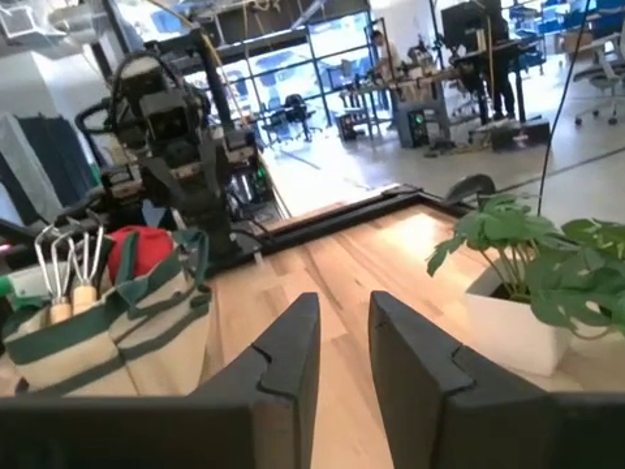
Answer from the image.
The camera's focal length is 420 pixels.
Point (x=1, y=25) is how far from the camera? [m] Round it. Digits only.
3.85

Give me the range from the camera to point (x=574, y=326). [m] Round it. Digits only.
0.25

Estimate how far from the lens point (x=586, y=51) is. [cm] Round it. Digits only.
452

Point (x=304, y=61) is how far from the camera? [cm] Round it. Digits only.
505

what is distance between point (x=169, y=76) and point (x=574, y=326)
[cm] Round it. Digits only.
49

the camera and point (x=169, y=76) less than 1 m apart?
yes

